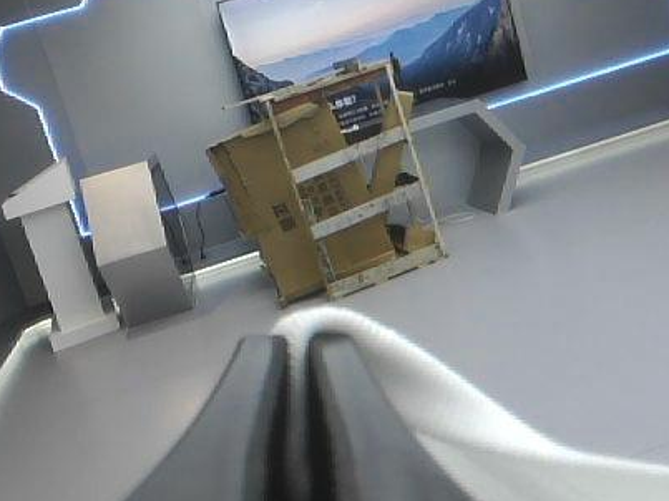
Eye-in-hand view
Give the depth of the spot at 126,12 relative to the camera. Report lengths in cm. Approximately 571 cm.
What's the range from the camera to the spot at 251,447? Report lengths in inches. It's 3 in away.
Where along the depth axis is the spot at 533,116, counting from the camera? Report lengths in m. Estimated at 6.01 m.
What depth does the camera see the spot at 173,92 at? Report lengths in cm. I'd estimate 585 cm.
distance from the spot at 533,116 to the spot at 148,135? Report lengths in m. They're about 2.81 m apart.
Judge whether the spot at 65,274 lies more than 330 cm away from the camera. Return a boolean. True
